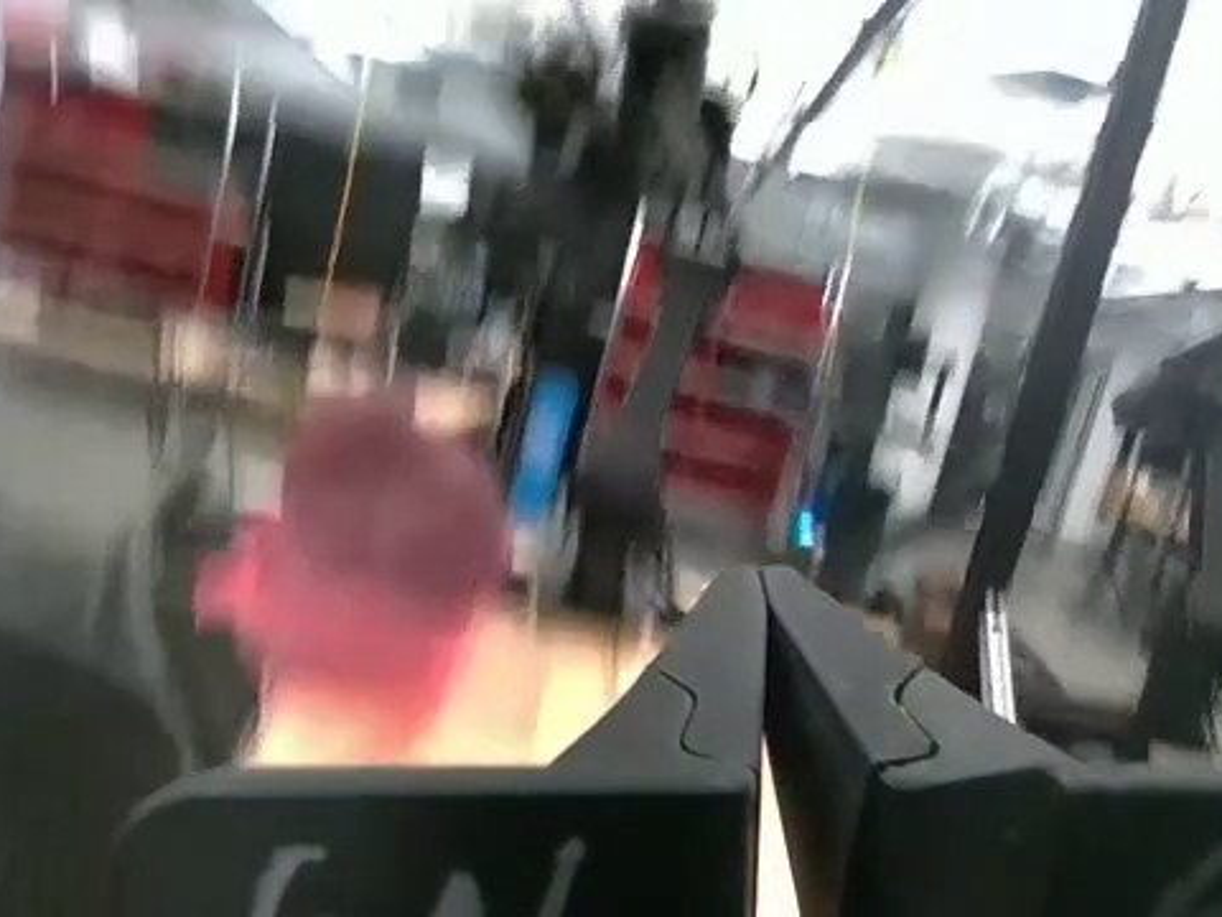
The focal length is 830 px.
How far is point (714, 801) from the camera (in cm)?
3.5
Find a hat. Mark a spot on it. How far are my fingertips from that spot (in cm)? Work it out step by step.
Where the fingertips would meet: at (762, 610), depth ~ 11.0 cm
Hat: at (350, 587), depth ~ 58.1 cm
Ahead = object depth - fingertip depth = 58.1 - 11.0 = 47.1 cm
Right of the fingertips ~ -24.8 cm
Down from the fingertips ~ 6.6 cm
Distance = sqrt(ahead**2 + right**2 + down**2) = sqrt(47.1**2 + (-24.8)**2 + 6.6**2) = 53.6 cm
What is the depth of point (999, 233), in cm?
466.2
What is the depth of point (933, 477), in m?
4.84
